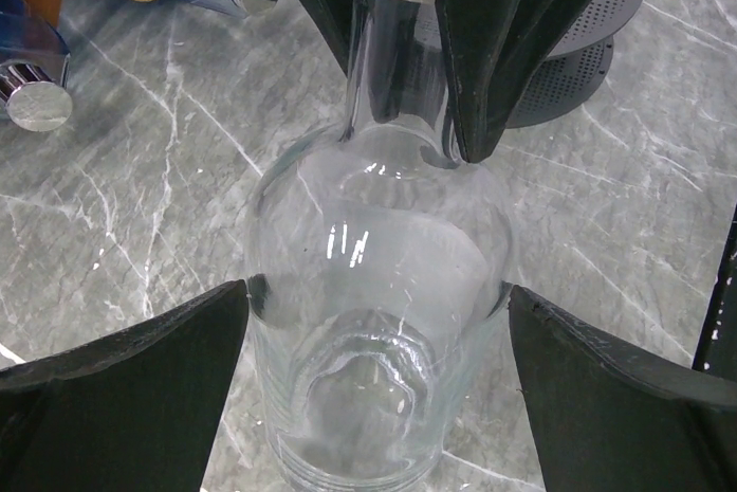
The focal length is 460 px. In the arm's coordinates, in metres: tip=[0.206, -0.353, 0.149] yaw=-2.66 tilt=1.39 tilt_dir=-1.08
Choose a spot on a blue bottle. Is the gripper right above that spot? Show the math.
Blue bottle: at (10, 55)
Going straight down, the gripper lands at: (394, 379)
Gap right in the picture ≈ -0.230 m
Gap up in the picture ≈ 0.167 m
Picture right, in the arm's axes = (cos(yaw), sin(yaw)) = (cos(-2.66), sin(-2.66)) = (-0.886, -0.463)
Picture up, in the arm's axes = (-sin(yaw), cos(yaw)) = (0.463, -0.886)
Move = gap right · picture right + gap up · picture up = -0.230 · (-0.886, -0.463) + 0.167 · (0.463, -0.886) = (0.281, -0.041) m
Goal = tip + move = (0.206, -0.353) + (0.281, -0.041) = (0.487, -0.394) m
Distance to move = √(0.281² + (-0.041)²) = 0.284 m
Lined up (within 0.02 m)? 0.284 ≥ 0.02, so no
